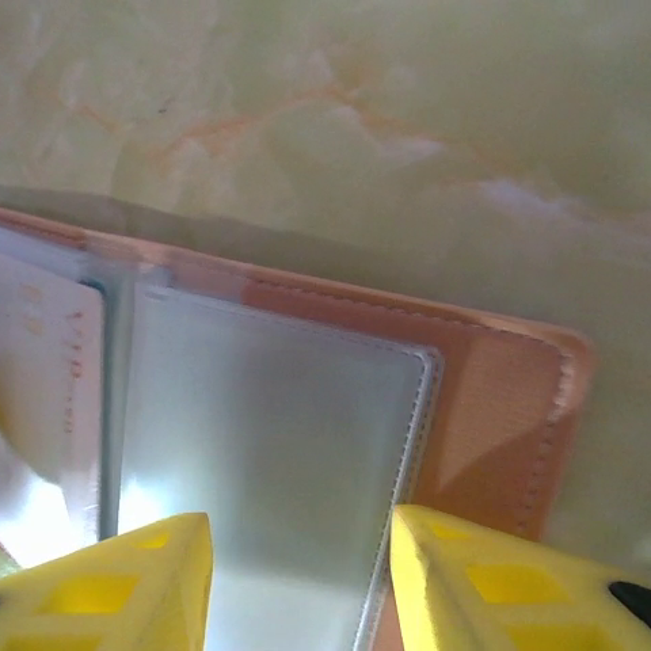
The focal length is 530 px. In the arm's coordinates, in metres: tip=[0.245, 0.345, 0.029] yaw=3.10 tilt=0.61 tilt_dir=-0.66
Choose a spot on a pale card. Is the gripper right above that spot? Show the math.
Pale card: at (35, 366)
Going straight down, the gripper lands at: (329, 506)
Offset right in the image ~ -0.078 m
Offset up in the image ~ 0.025 m
Image right, in the arm's axes = (cos(yaw), sin(yaw)) = (cos(3.10), sin(3.10)) = (-0.999, 0.042)
Image up, in the arm's axes = (-sin(yaw), cos(yaw)) = (-0.042, -0.999)
Move = offset right * image right + offset up * image up = -0.078 * (-0.999, 0.042) + 0.025 * (-0.042, -0.999) = (0.077, -0.028) m
New position = tip + move = (0.245, 0.345) + (0.077, -0.028) = (0.322, 0.317) m
Length of the move = sqrt(0.077**2 + (-0.028)**2) = 0.082 m
Lined up (within 0.02 m)? 0.082 >= 0.02, so no
